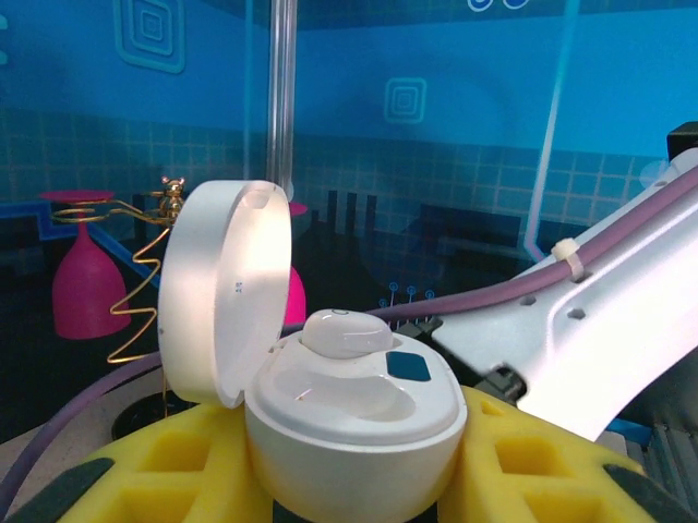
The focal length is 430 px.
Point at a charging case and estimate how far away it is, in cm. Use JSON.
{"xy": [354, 435], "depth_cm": 6.1}
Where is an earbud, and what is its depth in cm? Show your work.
Pixel: (338, 335)
Endpoints: (301, 334), (392, 334)
Size in the image = 392 - 301 = 91 px
Actual size ~ 1.9 cm
Distance from the camera = focal length * actual size / size in the image = 430 * 1.9 / 91 = 9.0 cm
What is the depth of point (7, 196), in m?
0.489
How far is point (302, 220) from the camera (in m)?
0.900
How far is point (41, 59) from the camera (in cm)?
49.6
